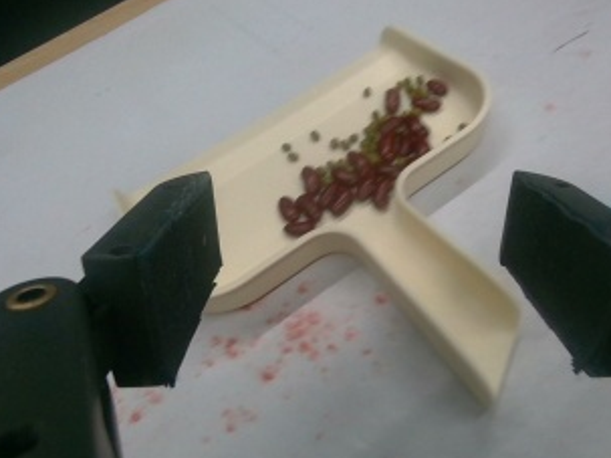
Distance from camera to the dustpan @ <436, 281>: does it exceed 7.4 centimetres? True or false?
True
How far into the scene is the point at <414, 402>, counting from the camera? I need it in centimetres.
14.4 centimetres
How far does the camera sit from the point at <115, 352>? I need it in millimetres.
80 millimetres
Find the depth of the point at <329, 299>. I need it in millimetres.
175 millimetres
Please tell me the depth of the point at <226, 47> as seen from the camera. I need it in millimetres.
309 millimetres
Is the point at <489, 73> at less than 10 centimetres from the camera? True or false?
False
